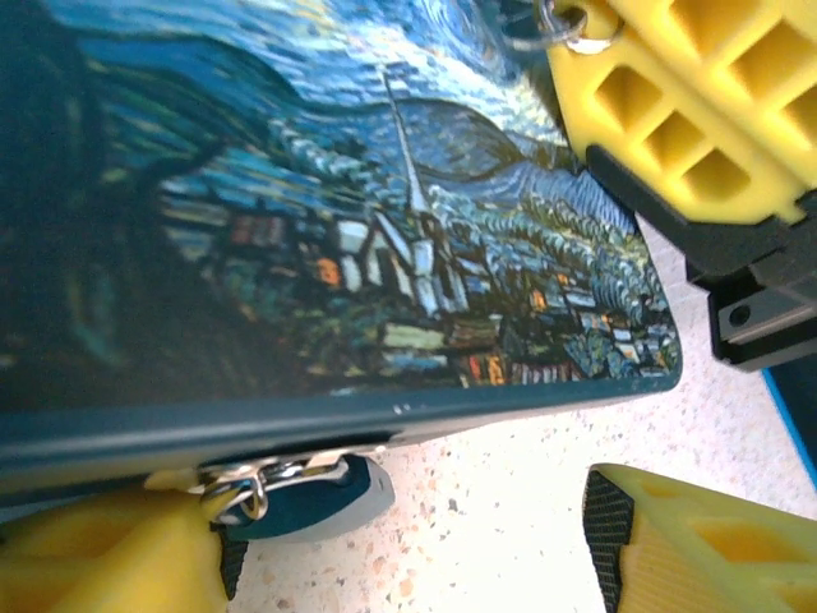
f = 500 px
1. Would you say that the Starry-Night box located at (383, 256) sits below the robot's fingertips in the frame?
no
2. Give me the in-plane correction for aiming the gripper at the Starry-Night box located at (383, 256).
0.004 m to the left and 0.052 m up
